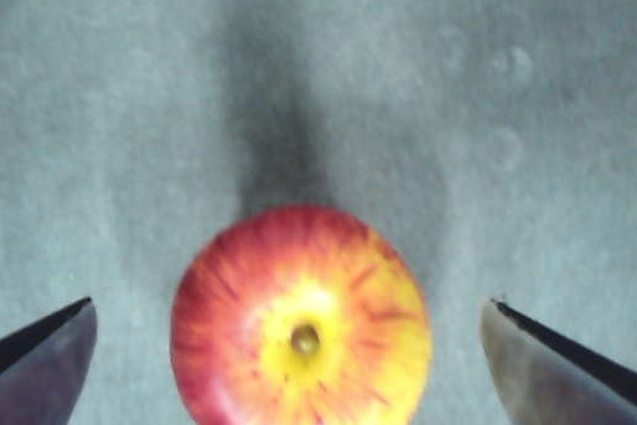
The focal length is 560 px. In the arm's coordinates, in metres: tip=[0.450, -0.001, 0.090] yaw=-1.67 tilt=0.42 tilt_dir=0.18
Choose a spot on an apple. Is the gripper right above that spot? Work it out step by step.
Apple: at (300, 337)
Going straight down, the gripper lands at: (300, 306)
Gap right in the image ≈ 0.000 m
Gap up in the image ≈ -0.008 m
Image right, in the arm's axes = (cos(yaw), sin(yaw)) = (cos(-1.67), sin(-1.67)) = (-0.099, -0.995)
Image up, in the arm's axes = (-sin(yaw), cos(yaw)) = (0.995, -0.099)
Move = gap right · image right + gap up · image up = 0.000 · (-0.099, -0.995) + (-0.008) · (0.995, -0.099) = (-0.008, 0.001) m
Target = tip + move = (0.450, -0.001) + (-0.008, 0.001) = (0.442, 0.000) m
Length of the move = √((-0.008)² + 0.001²) = 0.008 m
Lined up (within 0.02 m)? 0.008 < 0.02, so yes
